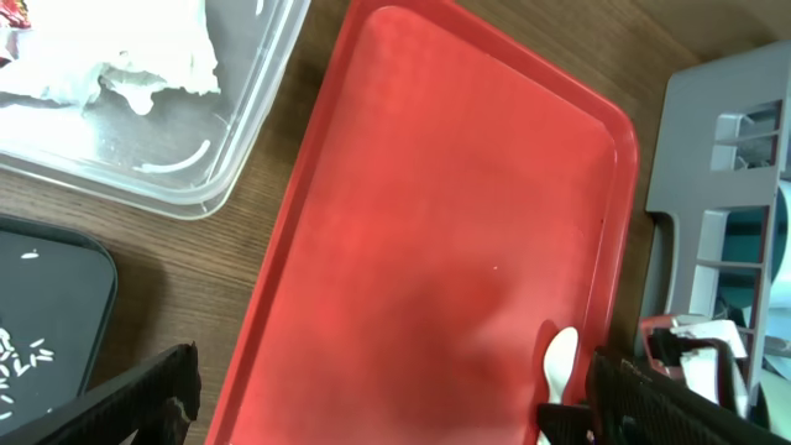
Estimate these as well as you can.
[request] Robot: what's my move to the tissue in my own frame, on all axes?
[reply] left by 4.9 inches; up by 2.2 inches; forward by 5.8 inches
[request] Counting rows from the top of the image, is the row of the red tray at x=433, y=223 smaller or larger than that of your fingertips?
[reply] smaller
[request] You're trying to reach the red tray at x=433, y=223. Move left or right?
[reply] right
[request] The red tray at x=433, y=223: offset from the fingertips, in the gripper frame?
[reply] right by 1.1 inches; down by 2.4 inches; forward by 7.9 inches
